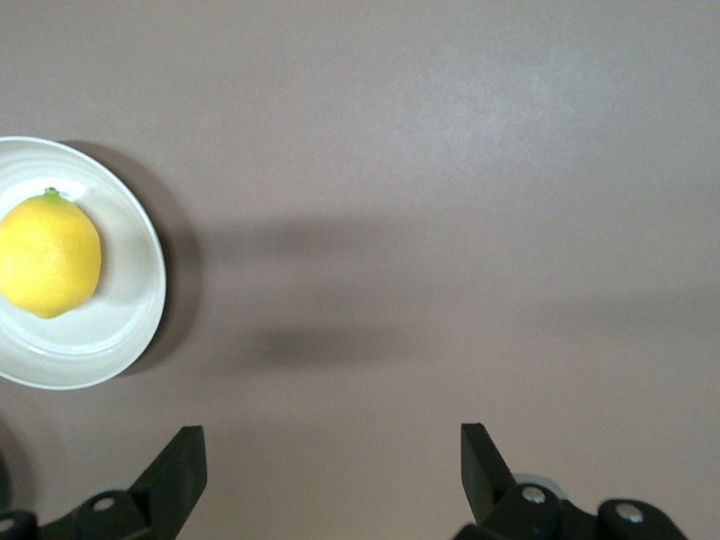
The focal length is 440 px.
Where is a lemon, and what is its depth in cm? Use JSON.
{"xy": [46, 253], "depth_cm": 29.1}
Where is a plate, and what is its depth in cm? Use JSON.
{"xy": [124, 326], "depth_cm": 35.8}
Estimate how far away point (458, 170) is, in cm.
32.2
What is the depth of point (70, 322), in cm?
36.1
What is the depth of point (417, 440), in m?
0.374
